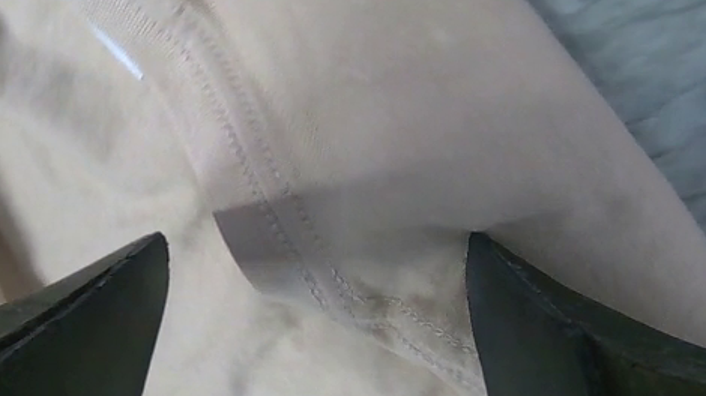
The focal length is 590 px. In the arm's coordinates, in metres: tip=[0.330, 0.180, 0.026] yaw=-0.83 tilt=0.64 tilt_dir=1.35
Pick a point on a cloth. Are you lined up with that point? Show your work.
Cloth: at (229, 38)
Spot straight below the gripper: (333, 233)
Offset right in the picture ≈ -0.031 m
Offset up in the picture ≈ 0.050 m
Picture right, in the arm's axes = (cos(yaw), sin(yaw)) = (cos(-0.83), sin(-0.83)) = (0.675, -0.738)
Picture up, in the arm's axes = (-sin(yaw), cos(yaw)) = (0.738, 0.675)
Move = offset right × picture right + offset up × picture up = -0.031 × (0.675, -0.738) + 0.050 × (0.738, 0.675) = (0.016, 0.057) m
Target = tip + move = (0.330, 0.180) + (0.016, 0.057) = (0.346, 0.237) m
Length of the move = √(0.016² + 0.057²) = 0.059 m
Lined up (within 0.02 m)? 0.059 ≥ 0.02, so no
